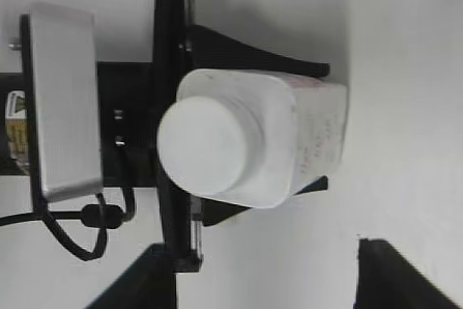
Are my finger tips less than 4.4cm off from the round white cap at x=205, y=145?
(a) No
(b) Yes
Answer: a
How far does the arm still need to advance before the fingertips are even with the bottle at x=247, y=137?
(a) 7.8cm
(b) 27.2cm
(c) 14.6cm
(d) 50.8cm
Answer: a
